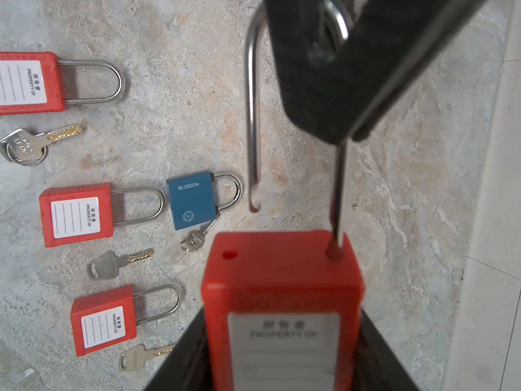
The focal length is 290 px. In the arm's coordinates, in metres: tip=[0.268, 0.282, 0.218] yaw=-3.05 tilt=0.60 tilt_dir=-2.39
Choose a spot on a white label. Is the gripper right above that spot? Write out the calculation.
White label: pixel (284, 347)
Spot straight below the gripper: (270, 321)
Gap right in the image ≈ -0.007 m (as if seen from straight overhead; perspective puts the point's pixel right of the landing spot)
Gap up in the image ≈ 0.009 m (as if seen from straight overhead; perspective puts the point's pixel below the landing spot)
Image right, in the arm's axes = (cos(yaw), sin(yaw)) = (cos(-3.05), sin(-3.05)) = (-0.996, -0.091)
Image up, in the arm's axes = (-sin(yaw), cos(yaw)) = (0.091, -0.996)
Move = gap right * image right + gap up * image up = -0.007 * (-0.996, -0.091) + 0.009 * (0.091, -0.996) = (0.008, -0.008) m
Target = tip + move = (0.268, 0.282) + (0.008, -0.008) = (0.276, 0.274) m
Distance to move = sqrt(0.008^2 + (-0.008)^2) = 0.011 m
Lined up (within 0.02 m)? 0.011 < 0.02, so yes
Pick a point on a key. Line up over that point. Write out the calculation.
Key: pixel (103, 268)
Spot straight below the gripper: (270, 321)
Gap right in the image ≈ -0.055 m
Gap up in the image ≈ -0.060 m (as if seen from straight overhead; perspective puts the point's pixel above the landing spot)
Image right, in the arm's axes = (cos(yaw), sin(yaw)) = (cos(-3.05), sin(-3.05)) = (-0.996, -0.091)
Image up, in the arm's axes = (-sin(yaw), cos(yaw)) = (0.091, -0.996)
Move = gap right * image right + gap up * image up = -0.055 * (-0.996, -0.091) + (-0.060) * (0.091, -0.996) = (0.049, 0.065) m
Target = tip + move = (0.268, 0.282) + (0.049, 0.065) = (0.317, 0.347) m
Distance to move = sqrt(0.049^2 + 0.065^2) = 0.081 m
Lined up to begin with (within 0.02 m)? 0.081 >= 0.02, so no
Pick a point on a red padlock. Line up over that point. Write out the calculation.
Red padlock: pixel (19, 86)
Spot straight below the gripper: (270, 321)
Gap right in the image ≈ -0.095 m
Gap up in the image ≈ 0.082 m
Image right, in the arm's axes = (cos(yaw), sin(yaw)) = (cos(-3.05), sin(-3.05)) = (-0.996, -0.091)
Image up, in the arm's axes = (-sin(yaw), cos(yaw)) = (0.091, -0.996)
Move = gap right * image right + gap up * image up = -0.095 * (-0.996, -0.091) + 0.082 * (0.091, -0.996) = (0.102, -0.073) m
Target = tip + move = (0.268, 0.282) + (0.102, -0.073) = (0.370, 0.209) m
Distance to move = sqrt(0.102^2 + (-0.073)^2) = 0.125 m
Lined up to begin with (within 0.02 m)? 0.125 >= 0.02, so no
